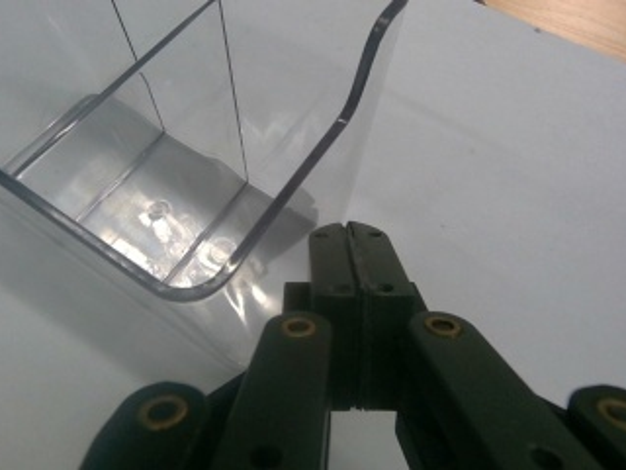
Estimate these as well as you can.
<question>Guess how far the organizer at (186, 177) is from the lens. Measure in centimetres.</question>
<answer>16.5 cm.</answer>
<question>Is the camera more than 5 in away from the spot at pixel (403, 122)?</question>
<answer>yes</answer>
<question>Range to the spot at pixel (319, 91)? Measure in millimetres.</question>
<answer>Maybe 187 mm.</answer>
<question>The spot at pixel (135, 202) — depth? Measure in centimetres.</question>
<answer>15.9 cm, roughly.</answer>
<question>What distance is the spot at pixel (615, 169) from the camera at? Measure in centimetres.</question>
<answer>It's about 17.8 cm away.</answer>
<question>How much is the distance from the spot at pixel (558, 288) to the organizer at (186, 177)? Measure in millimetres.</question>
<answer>About 145 mm, straight-line.</answer>
